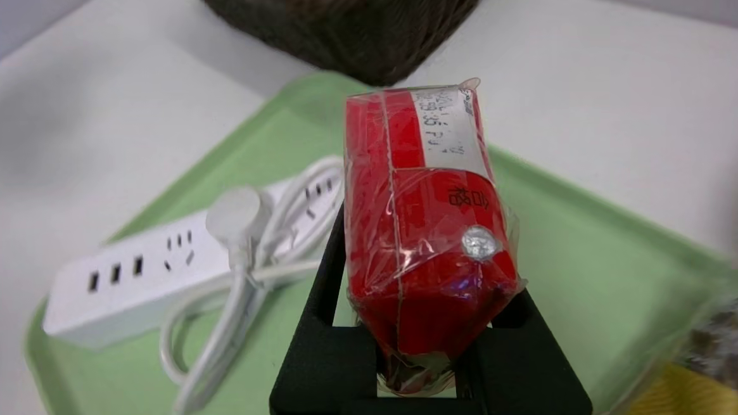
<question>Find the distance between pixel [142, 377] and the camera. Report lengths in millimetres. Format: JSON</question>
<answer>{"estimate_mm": 223}</answer>
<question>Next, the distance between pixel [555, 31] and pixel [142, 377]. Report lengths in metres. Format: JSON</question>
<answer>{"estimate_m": 0.35}</answer>
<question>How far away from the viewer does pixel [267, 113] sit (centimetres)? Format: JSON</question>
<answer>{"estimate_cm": 31}</answer>
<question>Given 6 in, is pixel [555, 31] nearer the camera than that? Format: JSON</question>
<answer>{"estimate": false}</answer>
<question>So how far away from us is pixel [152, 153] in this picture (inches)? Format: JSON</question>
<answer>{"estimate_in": 13}</answer>
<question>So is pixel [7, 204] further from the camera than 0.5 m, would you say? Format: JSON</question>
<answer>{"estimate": false}</answer>
